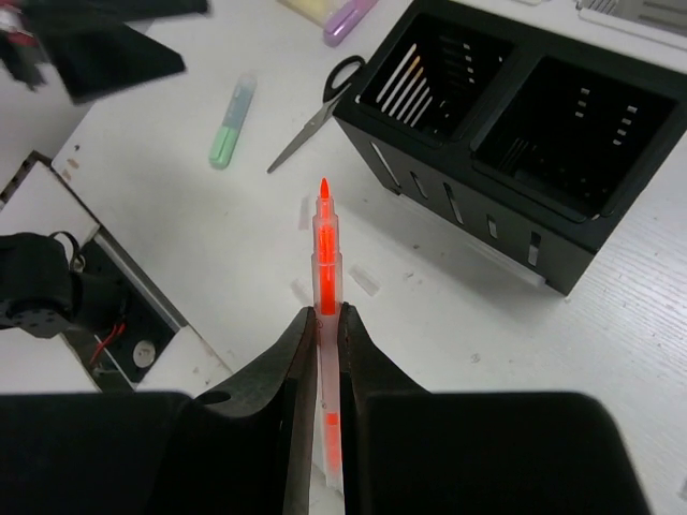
camera depth of the surface at <55, 209> - 58.4 cm
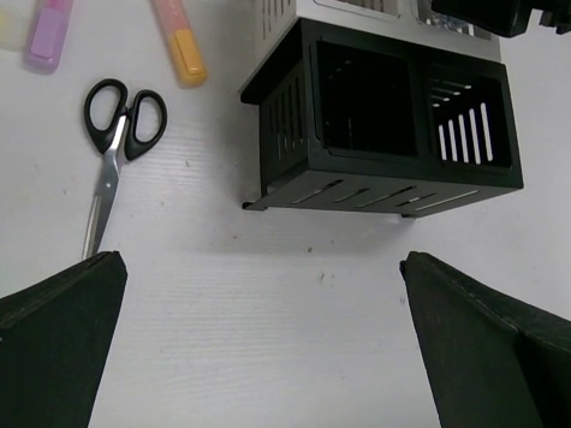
camera depth of the surface at <243, 355> - 38.3 cm
